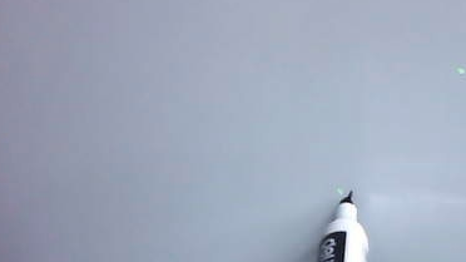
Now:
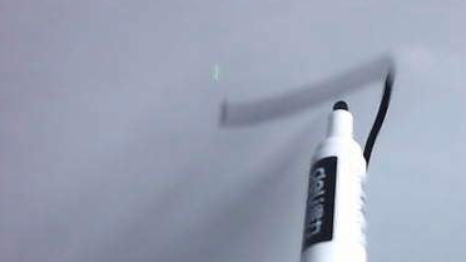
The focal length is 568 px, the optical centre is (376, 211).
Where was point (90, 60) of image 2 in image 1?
[209, 133]
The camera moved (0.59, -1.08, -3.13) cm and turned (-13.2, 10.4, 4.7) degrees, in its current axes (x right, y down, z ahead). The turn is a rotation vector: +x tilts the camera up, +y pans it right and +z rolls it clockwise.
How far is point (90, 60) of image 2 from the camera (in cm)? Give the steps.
In image 1: (209, 133)
Lens distortion: small
Corrected for the turn = (209, 133) rotated by (13.2, -10.4, -4.7) degrees = (62, 2)
Parallax in y = 2 - 60 = -58 px
Pixels from centre = 2 - 211 = -209 px
Depth = (focal length · move down - pixels from centre · move ahead) / parallax = (568 · (-1.08) - (-209) · (-3.13)) / (-58) = (-613.44 - 654.17) / (-58) = -1267.61 / (-58) = 21.9 cm
